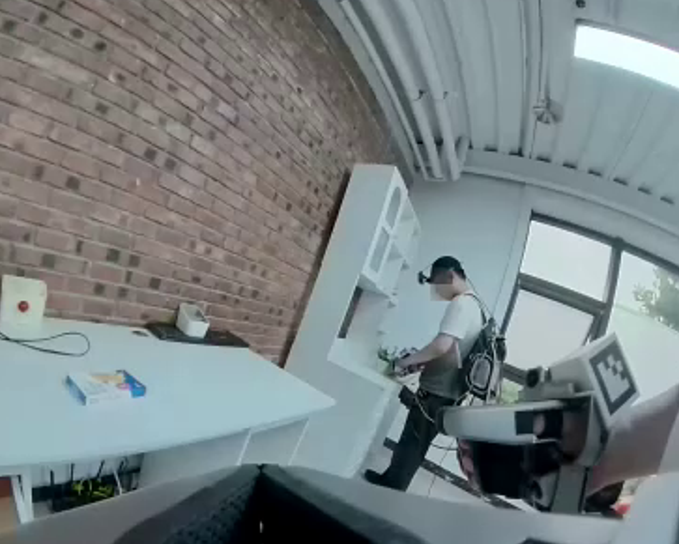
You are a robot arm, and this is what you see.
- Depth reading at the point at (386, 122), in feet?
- Roughly 7.3 ft.
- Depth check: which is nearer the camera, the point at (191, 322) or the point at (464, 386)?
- The point at (191, 322).
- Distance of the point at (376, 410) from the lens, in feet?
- Roughly 4.5 ft.
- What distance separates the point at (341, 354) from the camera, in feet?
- Roughly 5.5 ft.
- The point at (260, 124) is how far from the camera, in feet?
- Roughly 3.8 ft.
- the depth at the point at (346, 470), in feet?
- Roughly 4.4 ft.
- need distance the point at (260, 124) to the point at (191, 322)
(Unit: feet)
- Roughly 2.9 ft.
